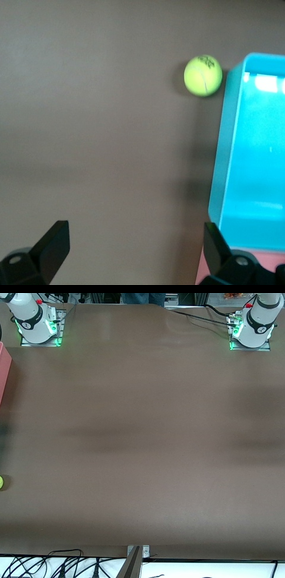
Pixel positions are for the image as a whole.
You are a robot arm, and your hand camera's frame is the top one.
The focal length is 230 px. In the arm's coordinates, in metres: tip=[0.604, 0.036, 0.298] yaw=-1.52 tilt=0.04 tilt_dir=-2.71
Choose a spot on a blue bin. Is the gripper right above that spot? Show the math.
Blue bin: at (282, 167)
Going straight down, the gripper lands at: (144, 149)
Error right in the picture ≈ 0.292 m
Error up in the picture ≈ -0.043 m
Picture right, in the arm's axes = (cos(yaw), sin(yaw)) = (cos(-1.52), sin(-1.52)) = (0.051, -0.999)
Picture up, in the arm's axes = (-sin(yaw), cos(yaw)) = (0.999, 0.051)
Move = error right * picture right + error up * picture up = 0.292 * (0.051, -0.999) + (-0.043) * (0.999, 0.051) = (-0.028, -0.294) m
Goal = tip + move = (0.604, 0.036) + (-0.028, -0.294) = (0.576, -0.258) m
Distance to move = sqrt((-0.028)^2 + (-0.294)^2) = 0.295 m
Lined up (within 0.02 m)? 0.295 >= 0.02, so no
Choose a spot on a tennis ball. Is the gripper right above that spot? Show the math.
Tennis ball: at (203, 76)
Going straight down, the gripper lands at: (144, 149)
Error right in the picture ≈ 0.103 m
Error up in the picture ≈ 0.135 m
Picture right, in the arm's axes = (cos(yaw), sin(yaw)) = (cos(-1.52), sin(-1.52)) = (0.051, -0.999)
Picture up, in the arm's axes = (-sin(yaw), cos(yaw)) = (0.999, 0.051)
Move = error right * picture right + error up * picture up = 0.103 * (0.051, -0.999) + 0.135 * (0.999, 0.051) = (0.140, -0.096) m
Goal = tip + move = (0.604, 0.036) + (0.140, -0.096) = (0.744, -0.060) m
Distance to move = sqrt(0.140^2 + (-0.096)^2) = 0.170 m
Lined up (within 0.02 m)? 0.170 >= 0.02, so no
